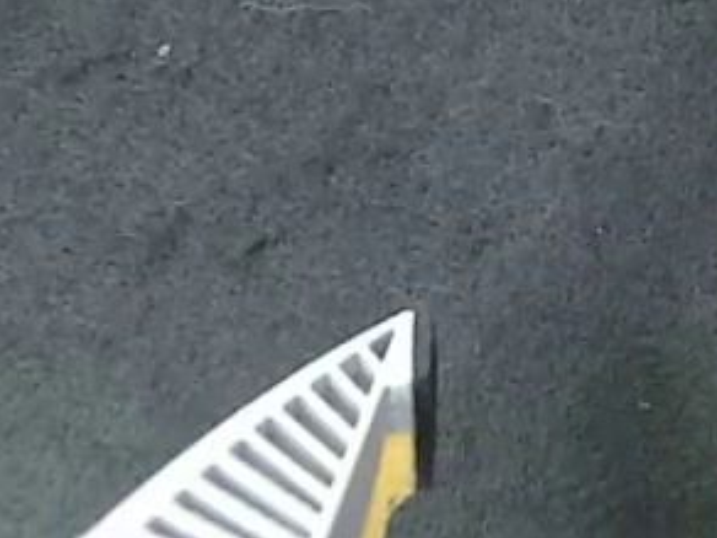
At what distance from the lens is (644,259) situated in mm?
156

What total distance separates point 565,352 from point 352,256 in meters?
0.034

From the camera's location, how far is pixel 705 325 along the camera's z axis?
0.153 m

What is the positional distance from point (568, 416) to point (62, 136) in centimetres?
8.6

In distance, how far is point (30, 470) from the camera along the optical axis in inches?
6.45

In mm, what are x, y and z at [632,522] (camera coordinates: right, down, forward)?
(37, 34, 150)

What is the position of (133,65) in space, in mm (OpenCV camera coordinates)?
(-34, -31, 173)

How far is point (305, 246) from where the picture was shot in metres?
0.164

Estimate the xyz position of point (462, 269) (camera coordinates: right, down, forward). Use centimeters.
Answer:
(1.5, 0.0, 16.0)

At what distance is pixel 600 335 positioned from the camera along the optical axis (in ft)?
0.509

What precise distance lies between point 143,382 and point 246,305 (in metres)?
0.018

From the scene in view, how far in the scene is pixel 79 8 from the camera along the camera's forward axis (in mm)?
176

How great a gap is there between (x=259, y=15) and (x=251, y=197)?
0.095 feet

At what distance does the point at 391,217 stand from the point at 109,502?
0.055 m

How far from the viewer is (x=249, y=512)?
0.332 feet

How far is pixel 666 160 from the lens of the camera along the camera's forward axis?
0.158 metres

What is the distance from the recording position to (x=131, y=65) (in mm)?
173

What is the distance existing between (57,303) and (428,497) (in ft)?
0.198
